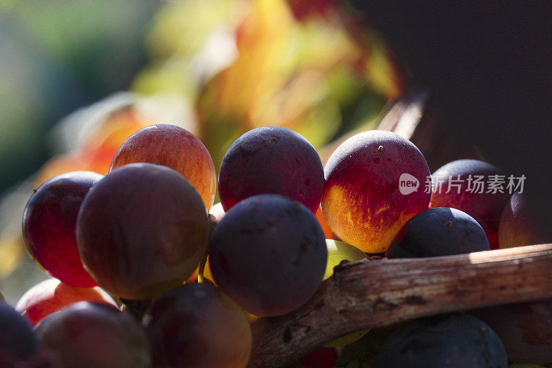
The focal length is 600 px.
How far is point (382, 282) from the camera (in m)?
0.08
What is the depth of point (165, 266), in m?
0.08
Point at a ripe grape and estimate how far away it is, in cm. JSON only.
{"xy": [141, 231], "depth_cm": 7.6}
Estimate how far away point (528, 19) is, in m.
0.10
